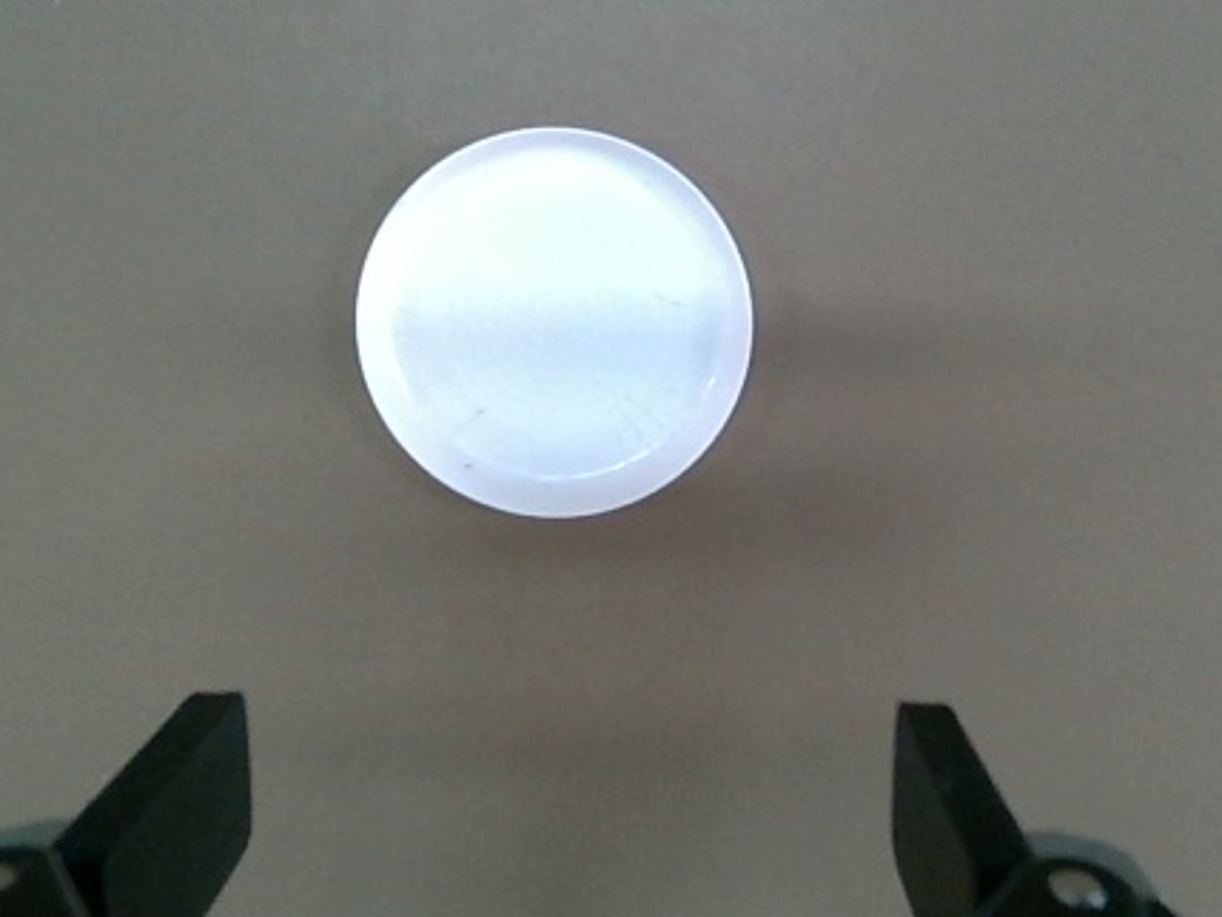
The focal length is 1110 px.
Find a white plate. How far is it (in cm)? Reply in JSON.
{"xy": [554, 308], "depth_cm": 52.7}
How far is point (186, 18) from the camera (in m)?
0.51
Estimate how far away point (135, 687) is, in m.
0.55
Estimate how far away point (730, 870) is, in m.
0.57
